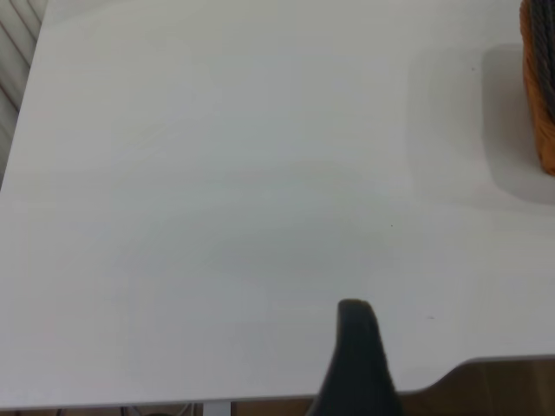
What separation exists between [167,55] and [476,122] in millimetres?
361

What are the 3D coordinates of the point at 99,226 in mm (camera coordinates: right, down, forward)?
(-184, 12, 534)

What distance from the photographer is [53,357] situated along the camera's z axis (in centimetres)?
47.5

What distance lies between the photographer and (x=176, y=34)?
2.135ft

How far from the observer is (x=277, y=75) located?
0.616 meters

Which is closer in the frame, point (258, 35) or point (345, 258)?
point (345, 258)

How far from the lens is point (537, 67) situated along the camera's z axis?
1.587 ft

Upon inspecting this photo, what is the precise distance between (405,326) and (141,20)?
481 mm

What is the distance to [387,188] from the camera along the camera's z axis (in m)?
0.543

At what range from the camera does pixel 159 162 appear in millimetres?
567

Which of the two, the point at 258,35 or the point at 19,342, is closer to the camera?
the point at 19,342

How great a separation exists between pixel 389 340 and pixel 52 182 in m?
0.375

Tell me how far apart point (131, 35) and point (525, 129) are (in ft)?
1.531

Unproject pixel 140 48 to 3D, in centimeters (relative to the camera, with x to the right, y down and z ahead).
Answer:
(-17.2, -19.9, 64.1)

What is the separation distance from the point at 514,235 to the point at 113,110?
444 mm

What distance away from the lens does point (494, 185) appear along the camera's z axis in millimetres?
541

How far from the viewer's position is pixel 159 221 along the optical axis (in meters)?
0.534

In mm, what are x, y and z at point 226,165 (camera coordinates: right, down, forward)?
(-60, -51, 562)

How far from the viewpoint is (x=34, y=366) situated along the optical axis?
1.551 feet

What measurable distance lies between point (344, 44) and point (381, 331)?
346 mm
